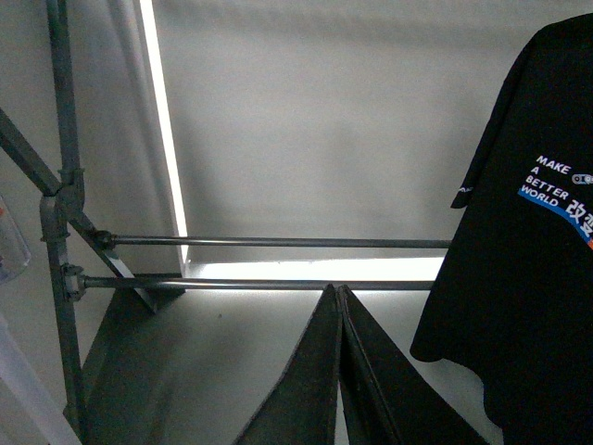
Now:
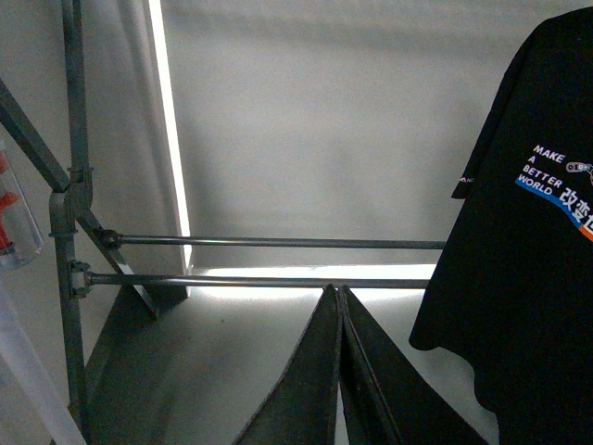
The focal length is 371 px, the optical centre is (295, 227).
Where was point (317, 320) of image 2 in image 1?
on the gripper
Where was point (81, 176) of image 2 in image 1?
[72, 178]
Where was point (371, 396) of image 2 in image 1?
on the gripper
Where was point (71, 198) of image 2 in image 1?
[63, 202]
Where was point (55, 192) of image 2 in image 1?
[45, 196]
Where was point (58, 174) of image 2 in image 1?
[48, 178]
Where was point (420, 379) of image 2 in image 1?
on the gripper
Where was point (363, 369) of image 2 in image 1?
on the gripper
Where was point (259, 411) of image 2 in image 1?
on the gripper
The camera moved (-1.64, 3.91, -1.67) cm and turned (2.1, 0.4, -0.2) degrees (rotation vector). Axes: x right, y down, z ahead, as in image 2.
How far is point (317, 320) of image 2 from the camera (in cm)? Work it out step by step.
In image 1: it moves with the camera, so can't triangulate
Estimated depth ≈ 8.3 cm
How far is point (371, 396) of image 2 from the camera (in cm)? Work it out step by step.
In image 1: it moves with the camera, so can't triangulate
Estimated depth ≈ 6.6 cm
